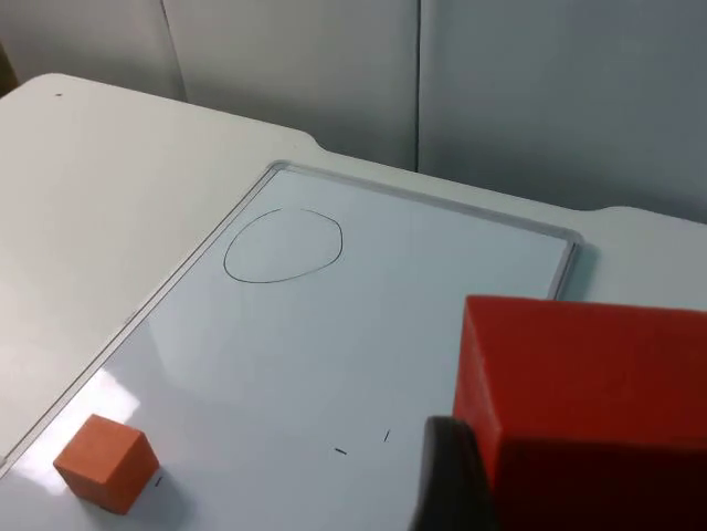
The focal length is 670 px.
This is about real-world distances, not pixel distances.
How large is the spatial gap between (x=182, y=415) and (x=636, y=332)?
21.09 inches

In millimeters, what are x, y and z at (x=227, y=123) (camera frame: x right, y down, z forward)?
(-177, -228, 951)

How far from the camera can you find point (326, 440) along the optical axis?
22.64 inches

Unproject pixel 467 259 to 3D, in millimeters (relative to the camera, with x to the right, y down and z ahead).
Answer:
(124, -27, 724)

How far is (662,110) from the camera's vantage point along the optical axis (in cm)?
72.6

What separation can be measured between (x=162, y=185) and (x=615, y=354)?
0.809 metres

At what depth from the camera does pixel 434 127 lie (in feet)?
2.877

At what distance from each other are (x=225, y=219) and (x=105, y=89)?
0.402 metres

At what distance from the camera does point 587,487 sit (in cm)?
9.1

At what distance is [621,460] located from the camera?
88 millimetres

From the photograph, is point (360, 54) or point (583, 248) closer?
point (583, 248)

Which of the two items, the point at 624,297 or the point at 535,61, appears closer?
the point at 624,297

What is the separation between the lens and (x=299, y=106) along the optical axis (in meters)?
0.965

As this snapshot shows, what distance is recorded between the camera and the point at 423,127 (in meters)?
0.886

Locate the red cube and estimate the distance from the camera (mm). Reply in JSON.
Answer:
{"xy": [586, 410], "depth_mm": 94}

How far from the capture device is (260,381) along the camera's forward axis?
0.623 m

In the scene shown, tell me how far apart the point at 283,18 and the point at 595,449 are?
87.8 centimetres

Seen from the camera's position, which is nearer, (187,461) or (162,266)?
(187,461)
